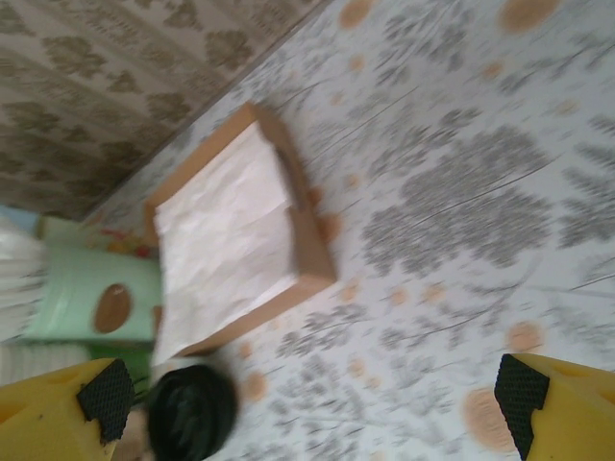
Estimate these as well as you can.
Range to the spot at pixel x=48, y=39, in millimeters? 455 mm
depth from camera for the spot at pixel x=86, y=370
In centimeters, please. 8.2 cm
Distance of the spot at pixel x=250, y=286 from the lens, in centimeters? 32.2 cm
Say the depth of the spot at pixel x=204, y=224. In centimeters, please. 41.8 cm
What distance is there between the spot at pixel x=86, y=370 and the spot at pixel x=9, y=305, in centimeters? 34.4 cm
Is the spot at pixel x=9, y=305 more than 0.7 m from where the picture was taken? no
